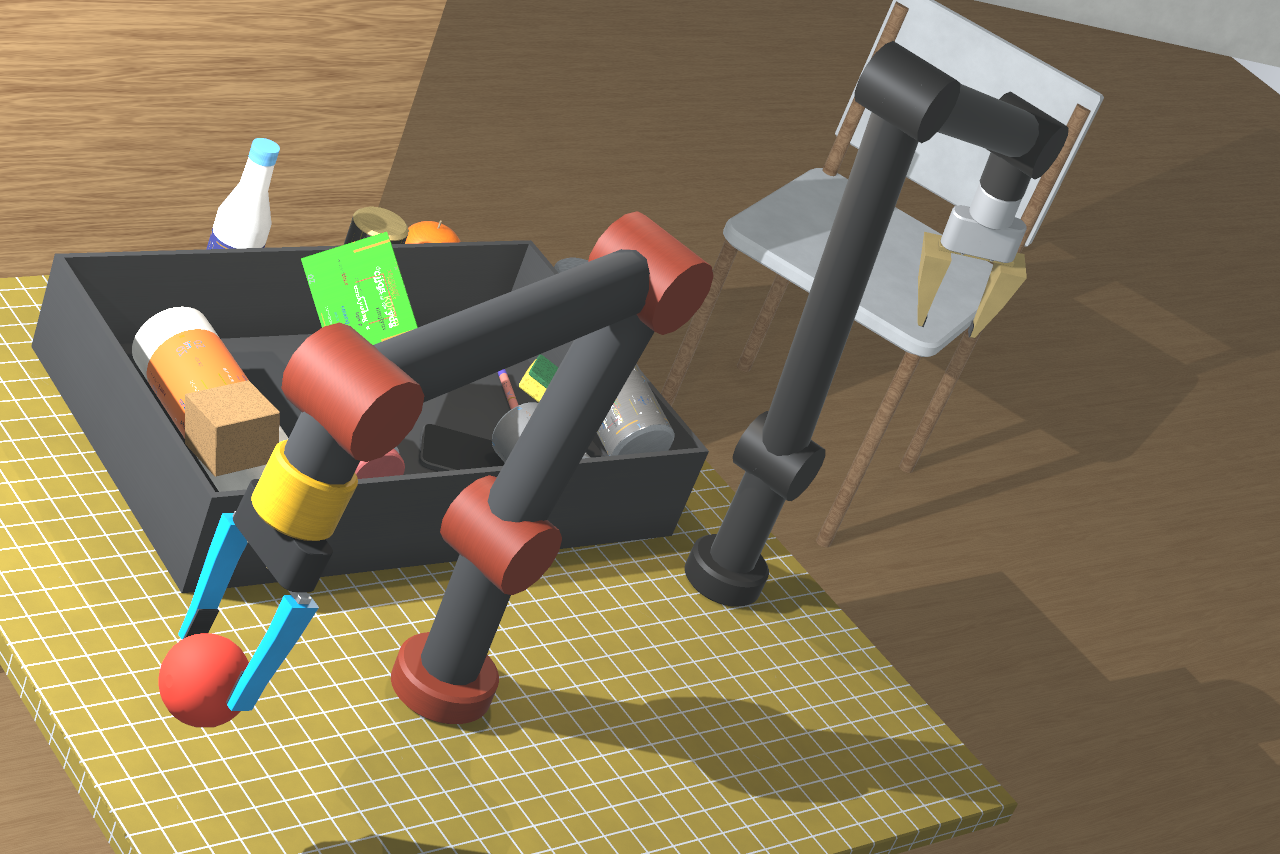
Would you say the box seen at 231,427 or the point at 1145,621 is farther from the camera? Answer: the point at 1145,621
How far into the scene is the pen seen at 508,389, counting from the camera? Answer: ~2.93 meters
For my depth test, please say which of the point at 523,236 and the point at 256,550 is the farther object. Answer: the point at 523,236
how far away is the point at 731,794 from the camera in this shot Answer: ~2.50 meters
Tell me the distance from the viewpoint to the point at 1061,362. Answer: ~5.51 meters
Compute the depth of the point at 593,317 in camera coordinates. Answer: ~2.19 meters
